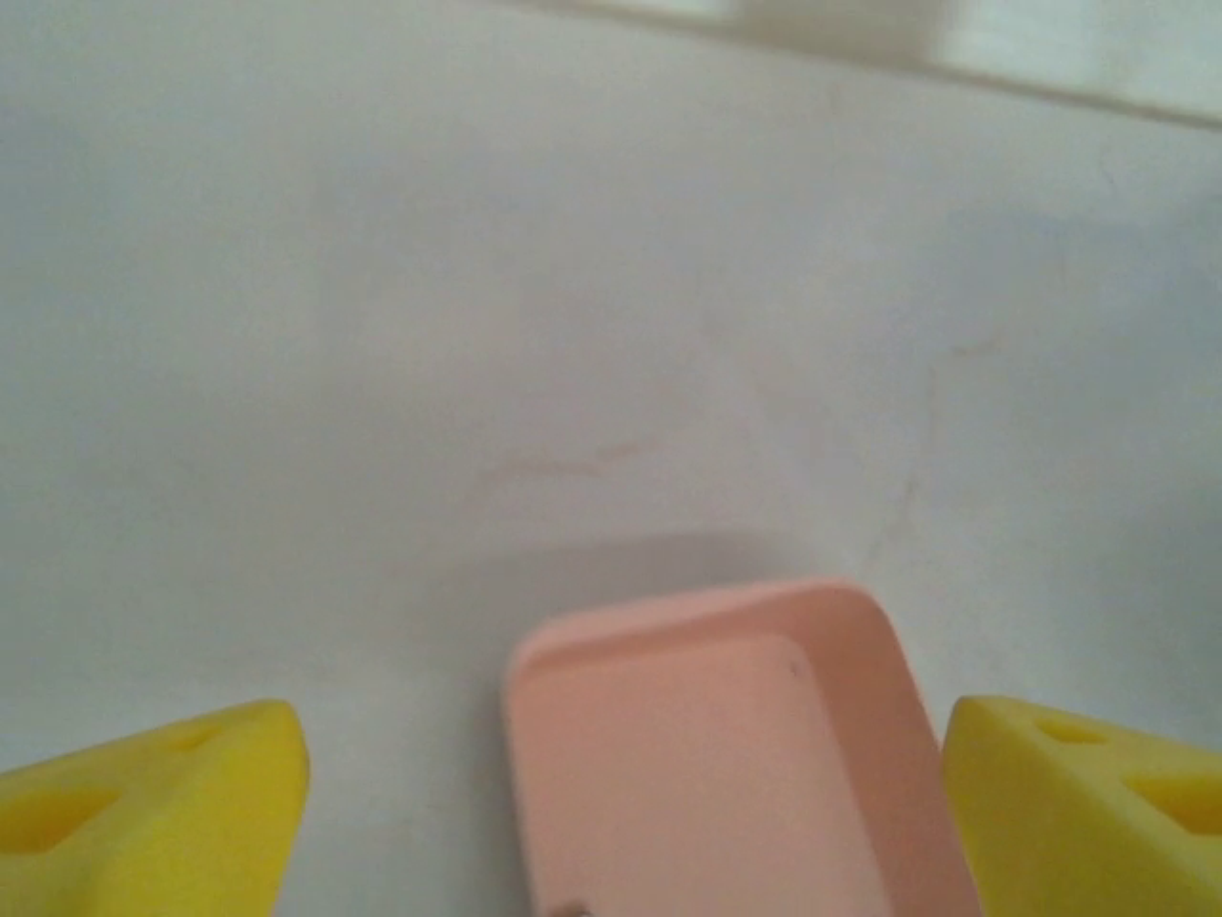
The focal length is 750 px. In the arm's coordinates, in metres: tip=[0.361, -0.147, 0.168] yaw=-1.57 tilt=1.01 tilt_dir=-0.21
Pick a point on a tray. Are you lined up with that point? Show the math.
Tray: pixel (724, 767)
Spot straight below the gripper: (460, 828)
Offset right in the picture ≈ 0.087 m
Offset up in the picture ≈ 0.020 m
Picture right, in the arm's axes = (cos(yaw), sin(yaw)) = (cos(-1.57), sin(-1.57)) = (0.001, -1.000)
Picture up, in the arm's axes = (-sin(yaw), cos(yaw)) = (1.000, 0.001)
Move = offset right * picture right + offset up * picture up = 0.087 * (0.001, -1.000) + 0.020 * (1.000, 0.001) = (0.020, -0.087) m
Target = tip + move = (0.361, -0.147) + (0.020, -0.087) = (0.381, -0.234) m
Length of the move = sqrt(0.020^2 + (-0.087)^2) = 0.089 m
Lined up (within 0.02 m)? 0.089 >= 0.02, so no
